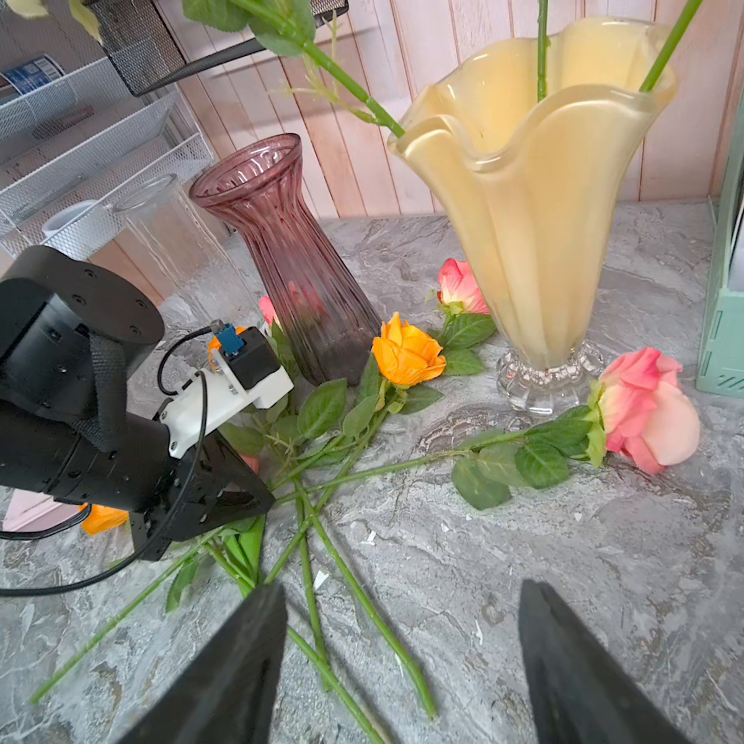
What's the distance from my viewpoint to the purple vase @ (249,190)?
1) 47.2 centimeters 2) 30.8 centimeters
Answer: 2
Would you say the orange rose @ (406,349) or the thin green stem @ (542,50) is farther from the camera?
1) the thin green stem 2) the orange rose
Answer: 2
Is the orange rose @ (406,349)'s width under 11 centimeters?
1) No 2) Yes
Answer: 2
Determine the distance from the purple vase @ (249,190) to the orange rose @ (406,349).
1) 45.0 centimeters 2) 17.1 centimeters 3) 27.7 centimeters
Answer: 2
